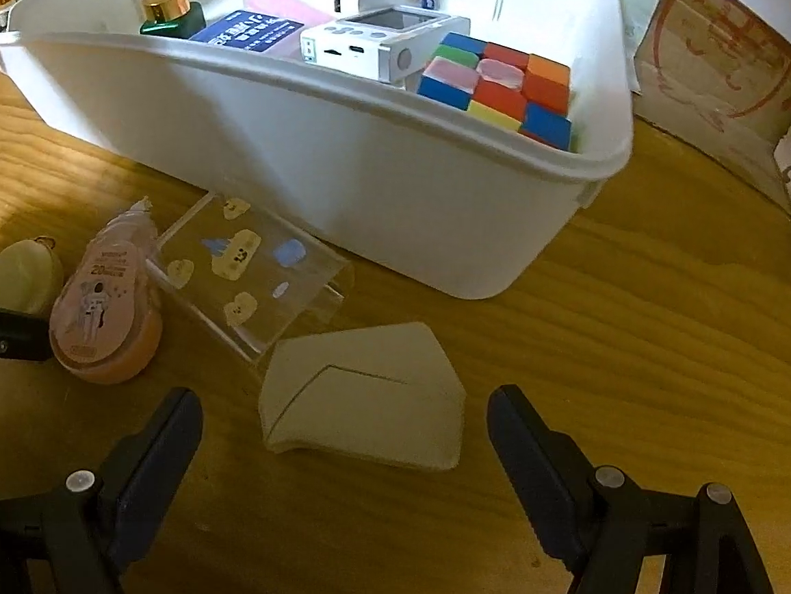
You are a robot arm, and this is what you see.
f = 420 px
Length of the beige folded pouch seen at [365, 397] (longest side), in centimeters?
5.8 centimeters.
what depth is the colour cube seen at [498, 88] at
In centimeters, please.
12.7 centimeters.
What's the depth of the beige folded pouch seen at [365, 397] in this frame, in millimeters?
116 millimeters.
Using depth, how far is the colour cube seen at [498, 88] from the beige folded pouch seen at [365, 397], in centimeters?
10.9 centimeters.
